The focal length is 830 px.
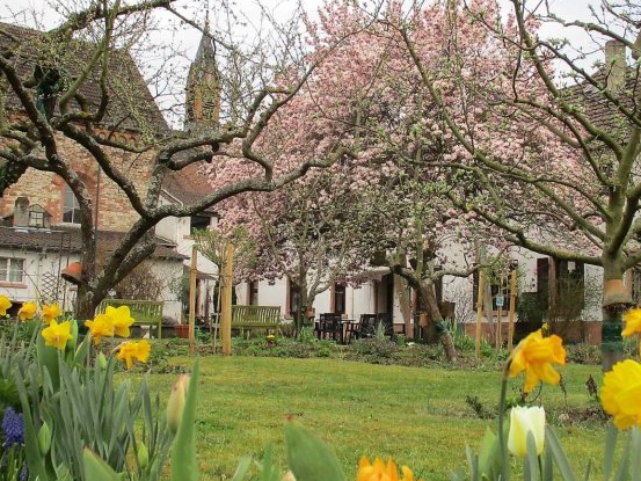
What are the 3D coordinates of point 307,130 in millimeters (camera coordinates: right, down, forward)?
(-329, -2862, 21574)

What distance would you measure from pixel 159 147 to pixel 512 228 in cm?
515

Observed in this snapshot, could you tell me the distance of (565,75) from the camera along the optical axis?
18.5 ft

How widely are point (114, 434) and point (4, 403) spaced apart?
0.44m

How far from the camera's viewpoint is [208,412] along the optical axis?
20.8ft

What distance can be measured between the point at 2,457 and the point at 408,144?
55.8ft

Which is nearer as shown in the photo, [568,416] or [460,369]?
[568,416]

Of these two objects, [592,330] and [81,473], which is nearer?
[81,473]

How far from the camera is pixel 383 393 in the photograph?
27.8 ft

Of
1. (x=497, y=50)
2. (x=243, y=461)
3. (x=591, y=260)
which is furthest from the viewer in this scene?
(x=497, y=50)

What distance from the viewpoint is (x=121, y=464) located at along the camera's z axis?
97.7 inches

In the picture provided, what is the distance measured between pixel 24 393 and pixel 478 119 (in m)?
13.3

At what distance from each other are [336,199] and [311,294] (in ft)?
8.52

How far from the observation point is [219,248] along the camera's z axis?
774 inches

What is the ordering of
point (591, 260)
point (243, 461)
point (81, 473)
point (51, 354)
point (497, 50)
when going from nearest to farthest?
point (243, 461) < point (81, 473) < point (51, 354) < point (591, 260) < point (497, 50)

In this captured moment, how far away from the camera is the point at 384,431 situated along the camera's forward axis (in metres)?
5.64

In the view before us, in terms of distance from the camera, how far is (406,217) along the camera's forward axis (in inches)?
657

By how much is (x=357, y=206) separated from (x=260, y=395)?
1204 centimetres

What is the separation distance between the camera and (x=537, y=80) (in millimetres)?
17155

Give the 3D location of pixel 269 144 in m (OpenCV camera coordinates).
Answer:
(-1.11, -2.11, 18.18)

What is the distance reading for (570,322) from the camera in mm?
21198

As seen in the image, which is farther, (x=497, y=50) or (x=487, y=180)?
(x=497, y=50)

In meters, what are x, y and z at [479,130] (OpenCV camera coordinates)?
(3.36, -2.33, 17.52)
